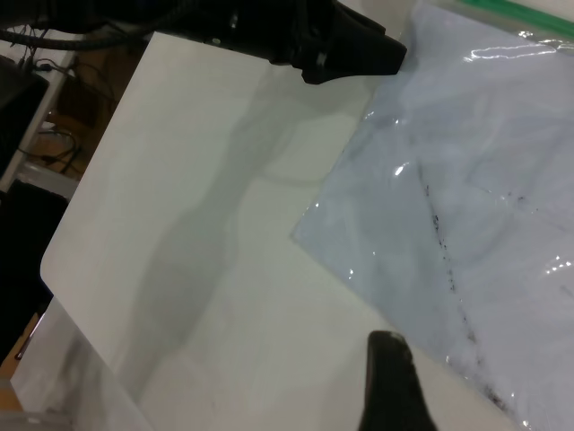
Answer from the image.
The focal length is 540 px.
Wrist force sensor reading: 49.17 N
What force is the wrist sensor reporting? The wrist sensor is reporting a force of 49.17 N.
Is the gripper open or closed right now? The gripper is open, with its two fingers spread well apart.
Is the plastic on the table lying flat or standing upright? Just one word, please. Flat
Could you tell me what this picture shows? A black robot gripper is over a white tabletop where a clear plastic bag with a green strip along its top is lying, with cables and clutter in the dark area beyond the table edge.
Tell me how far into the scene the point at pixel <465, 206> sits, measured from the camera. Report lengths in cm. 33.5
